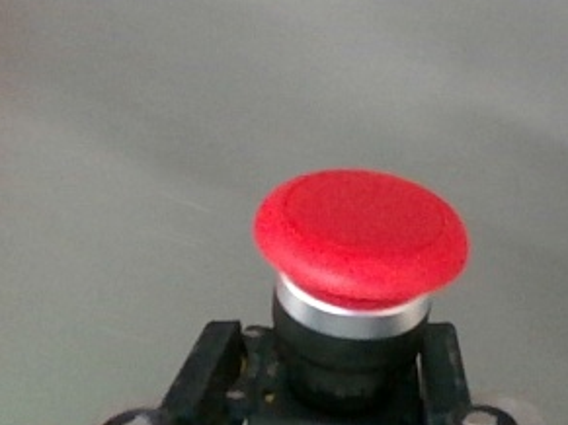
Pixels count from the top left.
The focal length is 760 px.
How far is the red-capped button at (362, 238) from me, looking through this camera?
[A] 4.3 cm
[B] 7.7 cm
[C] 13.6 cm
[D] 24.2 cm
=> C
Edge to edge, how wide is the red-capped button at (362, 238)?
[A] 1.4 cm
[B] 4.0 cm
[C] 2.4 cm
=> B
